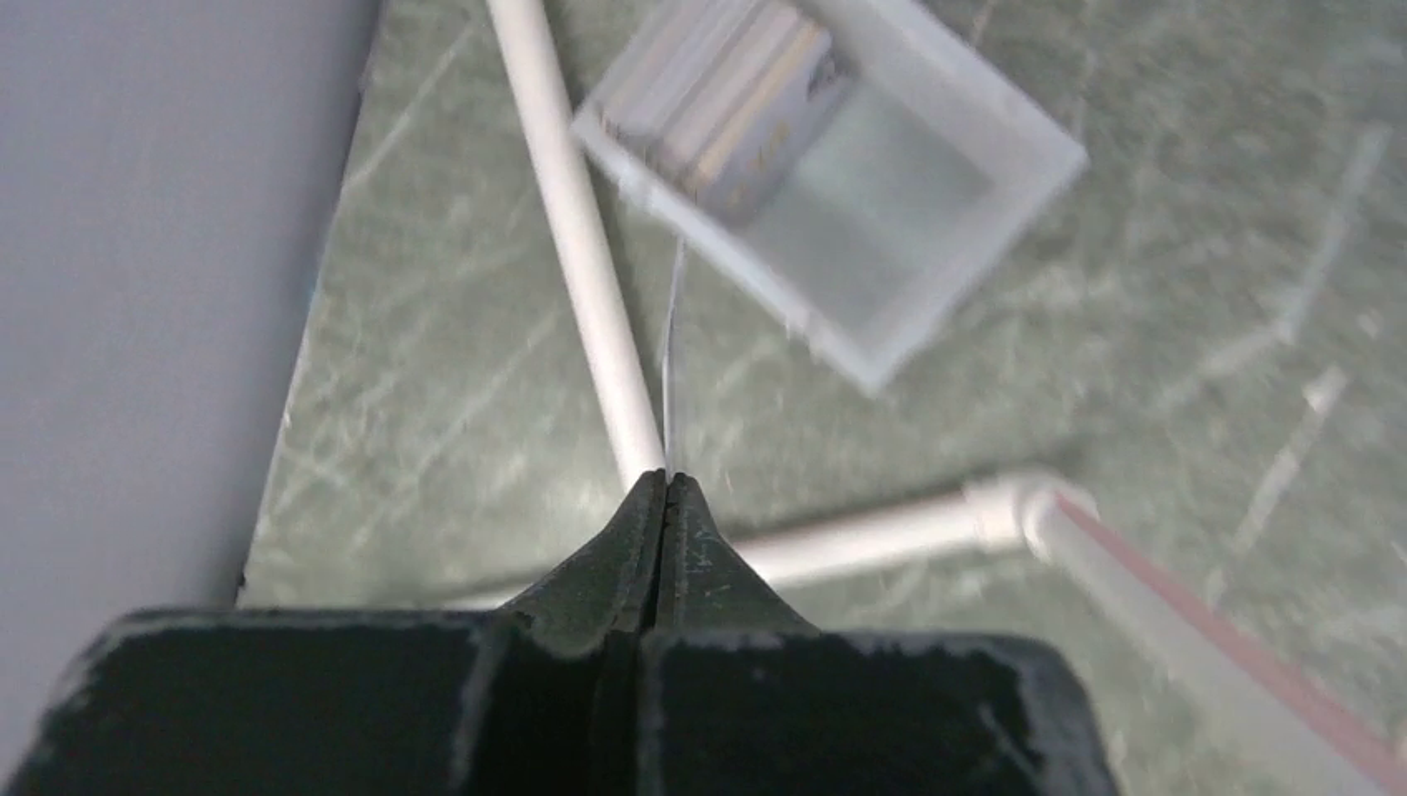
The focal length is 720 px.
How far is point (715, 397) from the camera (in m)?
0.381
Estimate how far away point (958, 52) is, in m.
0.268
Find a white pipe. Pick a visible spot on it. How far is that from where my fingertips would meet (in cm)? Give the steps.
Where the fingertips would meet: pixel (672, 486), depth ≈ 14.9 cm
White pipe: pixel (1301, 737), depth ≈ 16.2 cm
Ahead = object depth - fingertip depth = 16.2 - 14.9 = 1.3 cm
Right of the fingertips ≈ 14.3 cm
Down from the fingertips ≈ 5.9 cm
Straight-line distance = √(ahead² + right² + down²) = √(1.3² + 14.3² + 5.9²) = 15.5 cm
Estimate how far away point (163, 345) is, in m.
0.328
